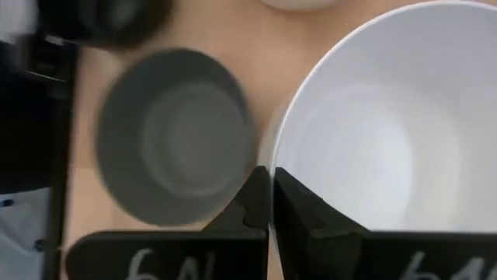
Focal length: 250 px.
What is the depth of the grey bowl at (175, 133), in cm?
26.3
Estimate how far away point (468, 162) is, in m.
0.148
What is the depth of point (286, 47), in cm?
25.9
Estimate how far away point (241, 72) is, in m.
0.271
